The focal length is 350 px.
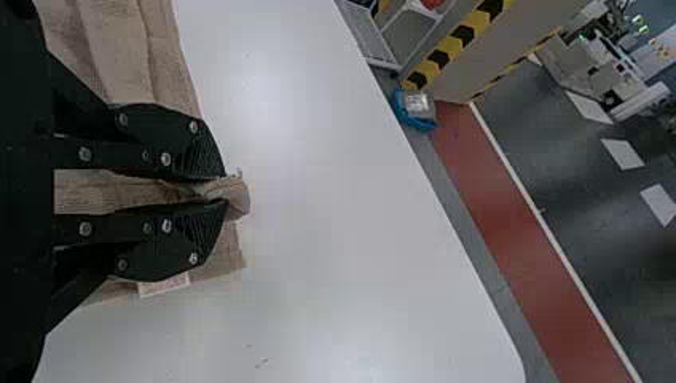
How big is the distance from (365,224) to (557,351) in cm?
217.7

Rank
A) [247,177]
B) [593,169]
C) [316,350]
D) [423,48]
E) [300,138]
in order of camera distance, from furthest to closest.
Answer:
[593,169]
[423,48]
[300,138]
[247,177]
[316,350]

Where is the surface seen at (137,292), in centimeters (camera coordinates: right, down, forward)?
(-12.1, 6.1, 20.3)

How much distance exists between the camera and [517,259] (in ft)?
7.17

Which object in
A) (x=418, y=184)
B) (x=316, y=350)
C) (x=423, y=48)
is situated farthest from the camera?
(x=423, y=48)

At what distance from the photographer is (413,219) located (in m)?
0.39

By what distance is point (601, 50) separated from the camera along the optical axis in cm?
642.1

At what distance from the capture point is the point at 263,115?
34.3 centimetres

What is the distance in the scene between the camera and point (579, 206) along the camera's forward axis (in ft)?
10.83

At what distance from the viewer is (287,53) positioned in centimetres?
41.3

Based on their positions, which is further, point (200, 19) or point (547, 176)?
point (547, 176)

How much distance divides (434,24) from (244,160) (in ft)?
6.72

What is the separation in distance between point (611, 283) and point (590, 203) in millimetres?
980

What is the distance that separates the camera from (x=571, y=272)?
99.21 inches

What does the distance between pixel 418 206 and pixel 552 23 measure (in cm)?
239.5

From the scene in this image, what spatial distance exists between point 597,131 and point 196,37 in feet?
21.84

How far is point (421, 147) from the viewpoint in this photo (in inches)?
83.97

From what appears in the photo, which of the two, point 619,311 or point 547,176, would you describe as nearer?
point 619,311

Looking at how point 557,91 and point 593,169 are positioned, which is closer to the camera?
point 593,169

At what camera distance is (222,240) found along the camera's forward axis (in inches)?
9.87

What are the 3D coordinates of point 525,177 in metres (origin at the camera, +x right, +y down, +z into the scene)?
(1.519, -0.101, 2.874)

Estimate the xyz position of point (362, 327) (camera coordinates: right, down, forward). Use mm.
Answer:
(16, 113, 283)

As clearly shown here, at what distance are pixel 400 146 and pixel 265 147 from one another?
0.19 metres
